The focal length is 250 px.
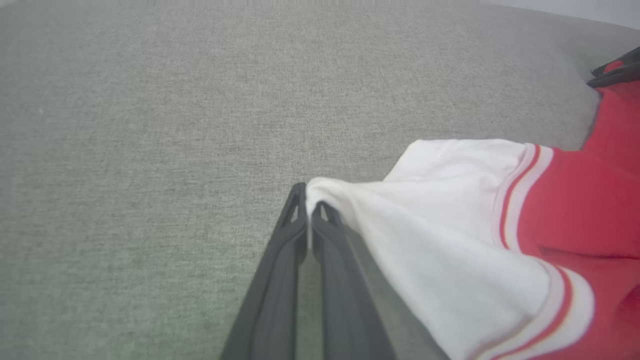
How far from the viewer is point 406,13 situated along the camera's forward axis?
26.6cm

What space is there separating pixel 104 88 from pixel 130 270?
0.135m

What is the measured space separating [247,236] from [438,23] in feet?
0.942

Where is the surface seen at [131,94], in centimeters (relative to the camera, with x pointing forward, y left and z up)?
(16.4, 13.0, 5.3)

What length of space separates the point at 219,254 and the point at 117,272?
1.83 inches

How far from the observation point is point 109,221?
0.119 m

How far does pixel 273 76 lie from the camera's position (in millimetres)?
184

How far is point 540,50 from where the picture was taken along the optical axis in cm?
24.9

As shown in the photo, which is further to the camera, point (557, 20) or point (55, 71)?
point (557, 20)

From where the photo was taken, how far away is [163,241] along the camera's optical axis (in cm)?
11.7

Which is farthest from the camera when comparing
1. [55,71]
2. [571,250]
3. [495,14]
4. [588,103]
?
[495,14]

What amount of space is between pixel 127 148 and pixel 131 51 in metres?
0.103

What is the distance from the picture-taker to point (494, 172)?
152 mm

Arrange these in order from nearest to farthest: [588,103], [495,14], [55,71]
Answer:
1. [55,71]
2. [588,103]
3. [495,14]

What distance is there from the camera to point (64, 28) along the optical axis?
211mm

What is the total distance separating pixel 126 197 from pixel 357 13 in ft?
0.862

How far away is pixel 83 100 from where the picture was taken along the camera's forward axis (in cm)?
15.8

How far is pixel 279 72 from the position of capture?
18.7 centimetres

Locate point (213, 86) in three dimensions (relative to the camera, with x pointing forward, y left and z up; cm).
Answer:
(17.3, 7.6, 6.1)

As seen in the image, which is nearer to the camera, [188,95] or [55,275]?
[55,275]

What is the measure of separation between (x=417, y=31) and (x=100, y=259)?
301 mm

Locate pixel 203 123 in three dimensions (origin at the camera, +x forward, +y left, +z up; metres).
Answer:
(0.155, 0.074, 0.031)

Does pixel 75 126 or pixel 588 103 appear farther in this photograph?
pixel 588 103
